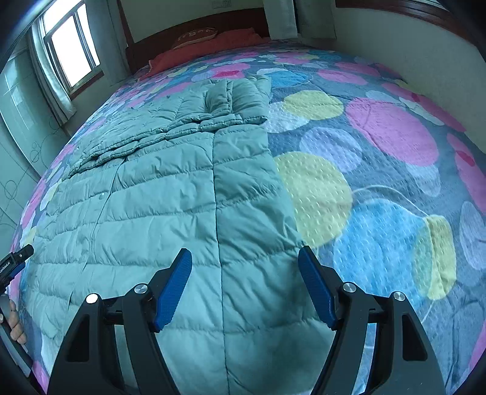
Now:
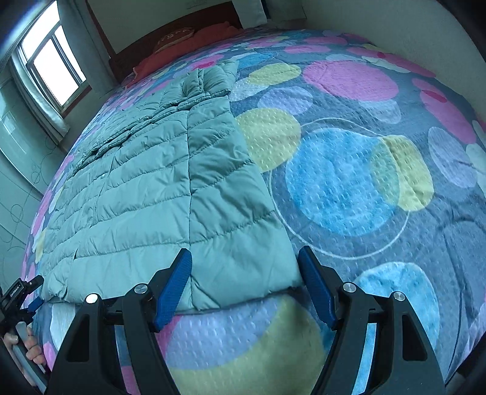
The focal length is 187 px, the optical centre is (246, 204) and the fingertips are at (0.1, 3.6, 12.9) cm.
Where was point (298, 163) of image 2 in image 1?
[347, 242]
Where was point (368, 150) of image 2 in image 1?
[414, 234]
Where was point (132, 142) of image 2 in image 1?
[140, 160]
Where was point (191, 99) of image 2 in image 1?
[217, 119]
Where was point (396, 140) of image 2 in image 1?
[437, 222]
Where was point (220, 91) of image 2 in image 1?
[255, 117]
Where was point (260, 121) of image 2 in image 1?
[305, 173]
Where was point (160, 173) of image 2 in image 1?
[177, 221]
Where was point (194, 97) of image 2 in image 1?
[221, 118]
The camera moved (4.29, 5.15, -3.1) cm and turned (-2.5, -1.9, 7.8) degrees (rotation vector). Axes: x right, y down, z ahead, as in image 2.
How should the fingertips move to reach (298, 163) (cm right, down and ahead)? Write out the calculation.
In image 1: (347, 242)
Lens distortion: too large to triangulate
Depth by eye ≈ 16.0 cm
Right of the camera ≈ 4.6 cm
Down from the camera ≈ -3.6 cm
From the fingertips = (right, down, depth) - fingertips = (4.6, -3.6, 16.0) - (0.1, 3.6, 12.9) = (4.5, -7.2, 3.1) cm
Between the fingers? no
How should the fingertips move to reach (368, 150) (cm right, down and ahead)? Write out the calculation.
In image 1: (414, 234)
Lens distortion: too large to triangulate
Depth by eye ≈ 14.4 cm
Right of the camera ≈ 11.6 cm
Down from the camera ≈ -5.1 cm
From the fingertips = (right, down, depth) - fingertips = (11.6, -5.1, 14.4) - (0.1, 3.6, 12.9) = (11.5, -8.7, 1.5) cm
Between the fingers? no
